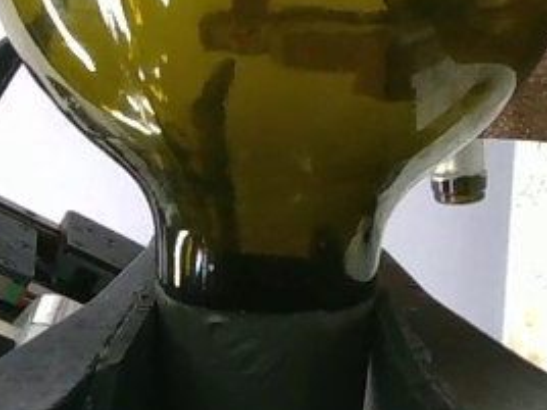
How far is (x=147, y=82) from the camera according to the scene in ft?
0.304

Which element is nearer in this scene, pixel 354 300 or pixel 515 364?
pixel 515 364

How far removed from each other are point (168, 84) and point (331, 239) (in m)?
0.030

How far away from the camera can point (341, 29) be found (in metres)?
0.087

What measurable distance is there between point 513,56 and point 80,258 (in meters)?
0.236

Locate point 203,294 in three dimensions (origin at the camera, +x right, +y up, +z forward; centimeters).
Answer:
(-0.9, -1.2, 10.8)

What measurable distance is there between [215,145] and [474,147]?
0.362 m

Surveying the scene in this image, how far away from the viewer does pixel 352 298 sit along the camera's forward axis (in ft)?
0.366

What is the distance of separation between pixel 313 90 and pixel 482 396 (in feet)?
0.123

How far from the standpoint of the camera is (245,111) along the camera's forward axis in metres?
0.092

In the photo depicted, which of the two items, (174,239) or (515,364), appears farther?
(174,239)

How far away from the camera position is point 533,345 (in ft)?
2.088

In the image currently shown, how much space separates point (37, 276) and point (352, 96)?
7.82 inches

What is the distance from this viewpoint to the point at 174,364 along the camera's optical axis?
0.110 metres

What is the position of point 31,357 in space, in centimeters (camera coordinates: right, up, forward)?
(-2.7, -1.7, 9.0)

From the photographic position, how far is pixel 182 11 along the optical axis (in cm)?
8.7

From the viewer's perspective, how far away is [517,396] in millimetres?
75

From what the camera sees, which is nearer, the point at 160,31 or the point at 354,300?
the point at 160,31

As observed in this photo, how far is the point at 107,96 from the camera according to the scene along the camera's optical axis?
0.096 metres

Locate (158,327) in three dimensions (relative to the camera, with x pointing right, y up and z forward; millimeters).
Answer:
(-16, -17, 111)

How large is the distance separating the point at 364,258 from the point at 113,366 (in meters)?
0.039
